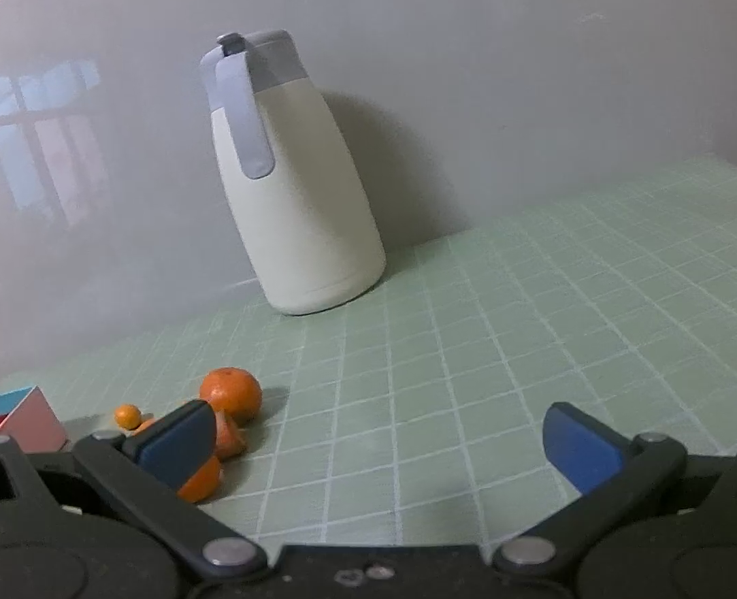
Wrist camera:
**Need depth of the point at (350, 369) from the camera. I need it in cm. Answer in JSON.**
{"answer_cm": 36.5}

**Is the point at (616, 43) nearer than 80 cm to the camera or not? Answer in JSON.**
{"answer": true}

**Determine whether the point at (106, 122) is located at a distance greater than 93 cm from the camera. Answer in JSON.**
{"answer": false}

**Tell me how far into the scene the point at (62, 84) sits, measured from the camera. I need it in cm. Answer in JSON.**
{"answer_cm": 52.9}

